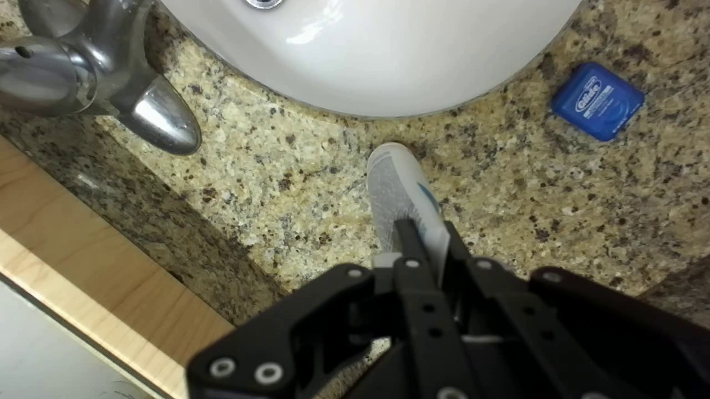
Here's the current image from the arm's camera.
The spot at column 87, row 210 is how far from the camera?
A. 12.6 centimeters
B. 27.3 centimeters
B
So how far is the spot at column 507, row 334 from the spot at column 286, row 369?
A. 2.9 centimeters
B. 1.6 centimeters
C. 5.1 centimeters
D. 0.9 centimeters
C
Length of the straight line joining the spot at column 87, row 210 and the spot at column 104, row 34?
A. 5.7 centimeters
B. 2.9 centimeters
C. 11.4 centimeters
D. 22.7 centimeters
C
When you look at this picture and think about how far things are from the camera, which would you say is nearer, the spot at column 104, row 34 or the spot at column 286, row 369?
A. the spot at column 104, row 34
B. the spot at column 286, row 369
B
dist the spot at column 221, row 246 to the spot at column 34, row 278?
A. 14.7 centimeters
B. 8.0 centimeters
A
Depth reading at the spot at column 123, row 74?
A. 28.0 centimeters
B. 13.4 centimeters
A
